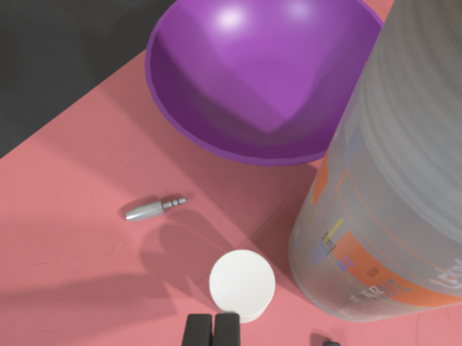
In the end effector's frame, what displacement reaches the plug seen at [151, 210]?
[1] left: 1 inch, up: 1 inch, forward: 2 inches [2] right: 1 inch, up: 1 inch, forward: 2 inches [3] right: 1 inch, down: 1 inch, forward: 2 inches [4] left: 1 inch, down: 1 inch, forward: 2 inches
-> 1
Do the fingers need to come up or go down in the wrist cam's view to aim at the bottle seen at [391, 178]?
[1] up [2] down
-> 1
What three-part shift, in the hand's frame, reaches point [188, 195]?
[1] left: 1 inch, down: 1 inch, forward: 3 inches [2] left: 1 inch, up: 1 inch, forward: 3 inches
-> 2
In the gripper's frame of reference, is the bowl seen at [259, 73] up or down from the jaws' axis, and how much?
[1] up: 4 inches [2] down: 4 inches
-> 1
